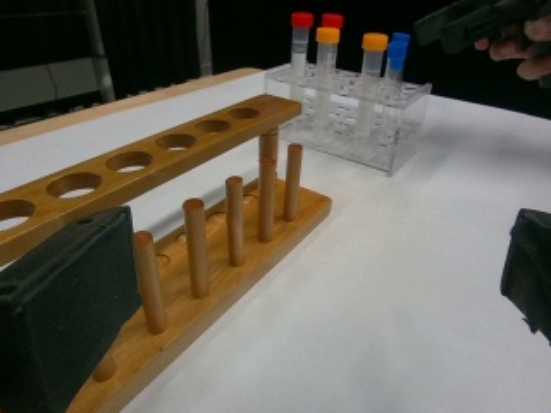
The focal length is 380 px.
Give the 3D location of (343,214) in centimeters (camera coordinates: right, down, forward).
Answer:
(5.6, 0.6, 30.5)

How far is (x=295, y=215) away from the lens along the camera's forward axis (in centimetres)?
26.7

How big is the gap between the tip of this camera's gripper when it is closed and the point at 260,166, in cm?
11.3

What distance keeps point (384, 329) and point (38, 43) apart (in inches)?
83.99

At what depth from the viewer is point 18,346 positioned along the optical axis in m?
0.06

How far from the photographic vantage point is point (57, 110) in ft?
6.77

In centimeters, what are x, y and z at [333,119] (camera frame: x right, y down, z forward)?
(5.8, -8.7, 37.4)

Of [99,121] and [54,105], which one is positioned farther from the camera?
[54,105]

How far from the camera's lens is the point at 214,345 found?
0.20 metres

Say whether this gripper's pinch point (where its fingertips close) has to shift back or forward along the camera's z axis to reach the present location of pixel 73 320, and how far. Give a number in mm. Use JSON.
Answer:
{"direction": "back", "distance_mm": 48}

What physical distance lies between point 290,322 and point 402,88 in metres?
0.27

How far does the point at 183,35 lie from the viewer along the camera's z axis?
2.53 meters

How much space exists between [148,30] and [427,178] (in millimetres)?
2418

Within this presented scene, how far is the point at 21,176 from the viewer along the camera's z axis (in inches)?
13.45

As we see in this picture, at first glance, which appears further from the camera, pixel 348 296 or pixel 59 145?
pixel 59 145

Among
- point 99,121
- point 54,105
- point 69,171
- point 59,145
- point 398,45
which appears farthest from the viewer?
point 54,105

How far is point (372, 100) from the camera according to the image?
0.34 meters

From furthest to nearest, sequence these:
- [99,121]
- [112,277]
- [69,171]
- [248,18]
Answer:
[248,18]
[99,121]
[69,171]
[112,277]

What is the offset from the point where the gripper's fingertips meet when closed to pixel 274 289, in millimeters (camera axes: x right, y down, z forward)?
(-13, 44, 120)

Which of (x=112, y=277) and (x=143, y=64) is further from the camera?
(x=143, y=64)

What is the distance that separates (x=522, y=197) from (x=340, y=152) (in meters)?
0.17

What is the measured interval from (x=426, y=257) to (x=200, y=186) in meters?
0.20

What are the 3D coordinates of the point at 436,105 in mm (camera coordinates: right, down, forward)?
(239, -150, 548)

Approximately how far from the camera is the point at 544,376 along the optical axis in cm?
18.5

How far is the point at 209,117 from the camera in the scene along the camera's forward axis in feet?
0.79

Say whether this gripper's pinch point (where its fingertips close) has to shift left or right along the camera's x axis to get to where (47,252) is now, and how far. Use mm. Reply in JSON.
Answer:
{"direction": "left", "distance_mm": 53}

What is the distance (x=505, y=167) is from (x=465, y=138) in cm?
7.6
